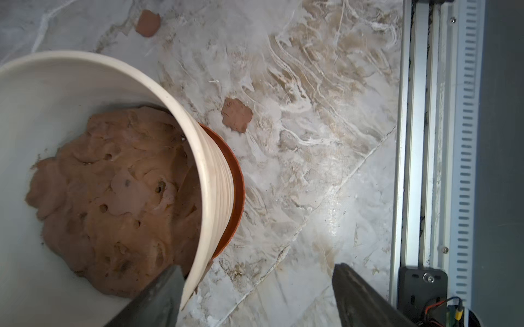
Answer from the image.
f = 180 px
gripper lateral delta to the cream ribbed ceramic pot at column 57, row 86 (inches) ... 6 left
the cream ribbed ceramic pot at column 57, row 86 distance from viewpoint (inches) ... 6
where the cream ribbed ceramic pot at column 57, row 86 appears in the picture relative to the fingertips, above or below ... above
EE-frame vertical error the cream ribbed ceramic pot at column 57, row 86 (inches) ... 3 up
